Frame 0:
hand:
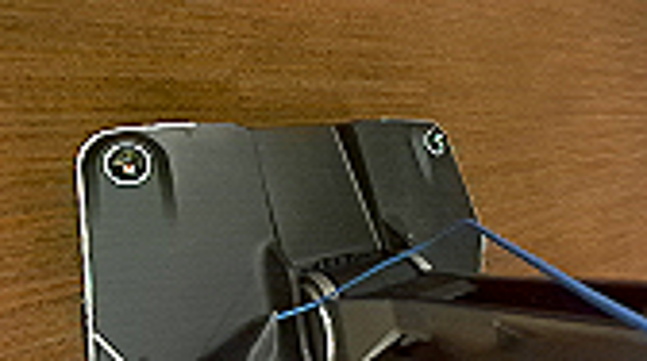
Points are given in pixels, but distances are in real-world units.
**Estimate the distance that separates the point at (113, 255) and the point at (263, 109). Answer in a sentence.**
Between the point at (113, 255) and the point at (263, 109), the distance is 19.6 in.

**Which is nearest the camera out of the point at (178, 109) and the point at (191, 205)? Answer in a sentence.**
Looking at the point at (178, 109) and the point at (191, 205), the camera sits closer to the point at (191, 205).

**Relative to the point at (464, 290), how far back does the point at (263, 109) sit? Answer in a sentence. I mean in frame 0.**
The point at (263, 109) is farther from the camera than the point at (464, 290) by 17.7 in.

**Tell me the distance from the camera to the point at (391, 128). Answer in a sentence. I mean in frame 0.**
Judging by eye, the point at (391, 128) is 26.1 in from the camera.

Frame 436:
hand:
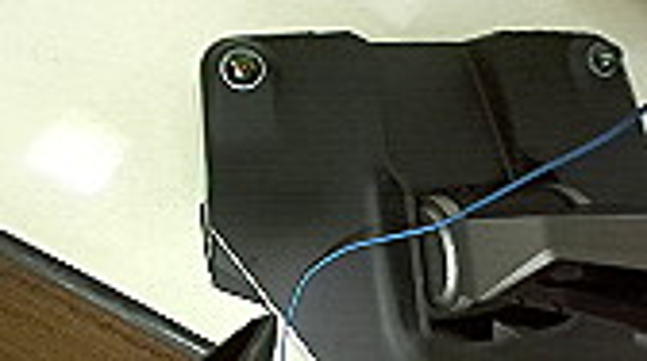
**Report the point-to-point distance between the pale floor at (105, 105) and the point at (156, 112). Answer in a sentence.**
The distance of the pale floor at (105, 105) from the point at (156, 112) is about 3.6 in.

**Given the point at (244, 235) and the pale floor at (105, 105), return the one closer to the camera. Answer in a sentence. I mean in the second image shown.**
The point at (244, 235) and the pale floor at (105, 105) differ in depth, and the closer of them is the point at (244, 235).

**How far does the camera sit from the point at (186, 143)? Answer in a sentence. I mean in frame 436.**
The point at (186, 143) appears at a camera distance of 27.1 in.

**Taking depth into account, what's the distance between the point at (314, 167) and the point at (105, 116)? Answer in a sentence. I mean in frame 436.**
The actual distance between the point at (314, 167) and the point at (105, 116) is close to 19.2 in.

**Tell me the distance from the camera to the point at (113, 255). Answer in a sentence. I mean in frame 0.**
The estimated depth of the point at (113, 255) from the camera is 16.2 in.

